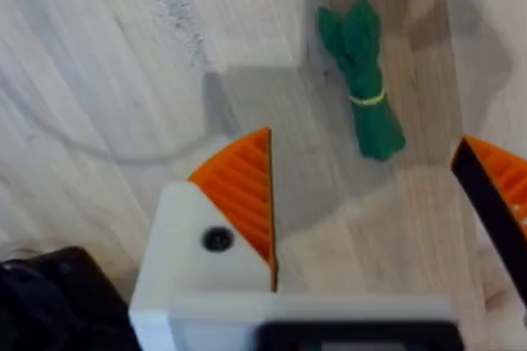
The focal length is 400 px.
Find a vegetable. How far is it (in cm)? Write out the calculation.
Pixel: (361, 91)
Edge pixels: (345, 12), (388, 158)
Apparent size = √((388 − 345)² + (158 − 12)²) = 152 px
Physical size ≈ 9.5 cm
Depth = focal length × physical size / apparent size = 400 × 9.5 / 152 = 25.0 cm
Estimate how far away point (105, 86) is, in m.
0.255
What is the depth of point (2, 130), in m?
0.266
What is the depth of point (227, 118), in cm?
26.2
